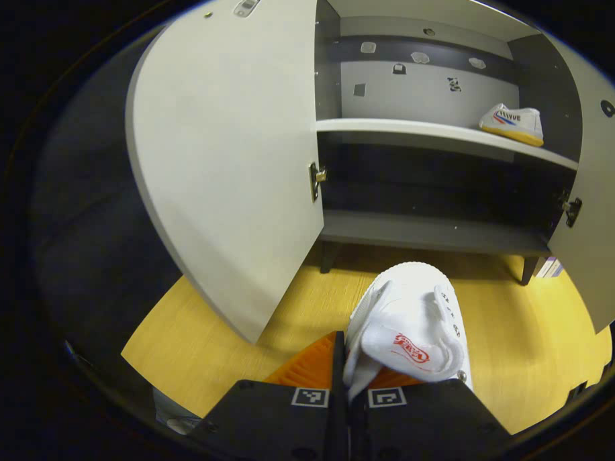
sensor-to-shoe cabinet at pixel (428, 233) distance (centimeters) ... 33
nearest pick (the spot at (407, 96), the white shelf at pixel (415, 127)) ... white shelf at pixel (415, 127)
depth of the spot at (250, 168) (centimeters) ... 18
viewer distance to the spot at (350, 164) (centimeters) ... 56
